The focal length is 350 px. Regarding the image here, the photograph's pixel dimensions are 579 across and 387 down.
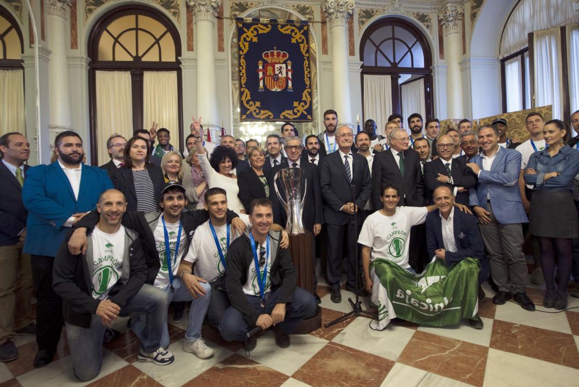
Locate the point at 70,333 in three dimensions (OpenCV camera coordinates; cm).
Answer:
(-116, 74, 182)

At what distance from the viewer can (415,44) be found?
25.6 ft

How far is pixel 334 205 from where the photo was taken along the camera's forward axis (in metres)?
2.84

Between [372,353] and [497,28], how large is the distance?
25.9 ft

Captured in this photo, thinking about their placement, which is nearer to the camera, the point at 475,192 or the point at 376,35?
the point at 475,192

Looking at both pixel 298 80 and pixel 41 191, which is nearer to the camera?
pixel 41 191

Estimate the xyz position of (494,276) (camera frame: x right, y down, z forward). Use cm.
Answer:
(162, 65, 273)

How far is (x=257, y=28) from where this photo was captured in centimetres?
692

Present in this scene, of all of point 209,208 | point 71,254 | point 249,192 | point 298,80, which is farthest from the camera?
point 298,80

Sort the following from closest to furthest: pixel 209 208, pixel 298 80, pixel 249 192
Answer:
pixel 209 208
pixel 249 192
pixel 298 80

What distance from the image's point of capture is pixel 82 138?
6414 mm

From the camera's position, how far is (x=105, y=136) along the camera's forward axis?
266 inches

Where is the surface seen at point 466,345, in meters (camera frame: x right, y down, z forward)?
(1.05, 0.90, 2.05)

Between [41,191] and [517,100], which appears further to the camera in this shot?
[517,100]

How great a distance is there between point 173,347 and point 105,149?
5.74 meters

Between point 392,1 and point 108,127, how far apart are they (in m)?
6.47

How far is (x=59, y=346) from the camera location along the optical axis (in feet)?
7.22

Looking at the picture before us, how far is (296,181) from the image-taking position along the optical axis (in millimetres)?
2475

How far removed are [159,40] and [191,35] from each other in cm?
71

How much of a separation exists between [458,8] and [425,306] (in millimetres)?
7393

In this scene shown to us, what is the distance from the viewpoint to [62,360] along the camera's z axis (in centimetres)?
203

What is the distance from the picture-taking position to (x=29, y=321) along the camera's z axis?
8.25 ft

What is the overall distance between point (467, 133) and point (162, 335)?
9.43ft
